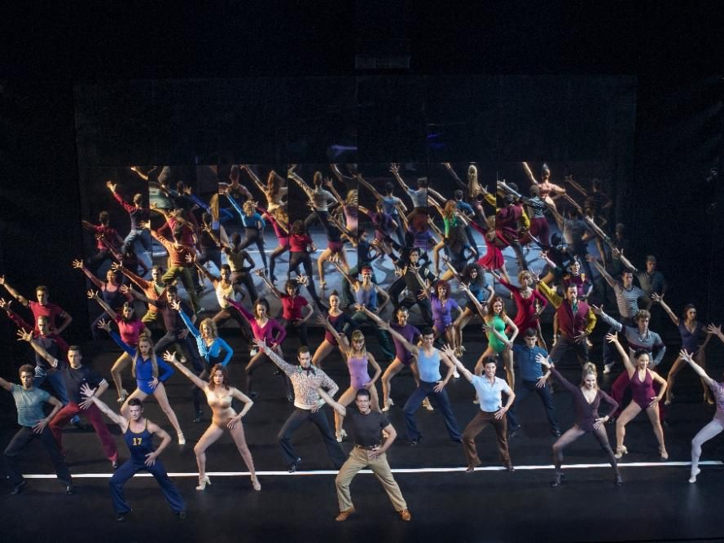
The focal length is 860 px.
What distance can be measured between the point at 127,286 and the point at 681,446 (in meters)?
7.50

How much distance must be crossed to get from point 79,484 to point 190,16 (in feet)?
20.5

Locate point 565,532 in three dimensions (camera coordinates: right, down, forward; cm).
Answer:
(203, 261, 853)

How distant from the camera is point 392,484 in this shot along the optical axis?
28.5 ft

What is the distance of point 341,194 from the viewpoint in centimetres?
1300

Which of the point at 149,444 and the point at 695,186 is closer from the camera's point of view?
the point at 149,444

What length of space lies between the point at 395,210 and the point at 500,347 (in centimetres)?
310

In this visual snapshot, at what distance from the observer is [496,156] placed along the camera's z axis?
12.9 metres

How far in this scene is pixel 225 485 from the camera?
940 cm

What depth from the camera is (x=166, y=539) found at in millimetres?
8485

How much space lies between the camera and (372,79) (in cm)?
1244

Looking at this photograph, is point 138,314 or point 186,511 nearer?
point 186,511

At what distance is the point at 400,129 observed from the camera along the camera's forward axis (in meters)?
12.6

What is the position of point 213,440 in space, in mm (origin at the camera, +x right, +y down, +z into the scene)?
(-1595, 1822, 9240)

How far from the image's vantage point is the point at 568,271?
497 inches

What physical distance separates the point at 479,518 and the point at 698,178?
21.1ft

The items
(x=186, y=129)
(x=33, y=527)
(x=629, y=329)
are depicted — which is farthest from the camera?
(x=186, y=129)

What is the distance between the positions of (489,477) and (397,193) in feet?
16.4

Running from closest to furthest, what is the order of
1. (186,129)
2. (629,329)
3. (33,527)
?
(33,527)
(629,329)
(186,129)

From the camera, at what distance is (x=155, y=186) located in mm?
12720

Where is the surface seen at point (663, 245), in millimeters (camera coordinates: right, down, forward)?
(4518, -391, 12823)

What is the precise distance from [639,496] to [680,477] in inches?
26.7
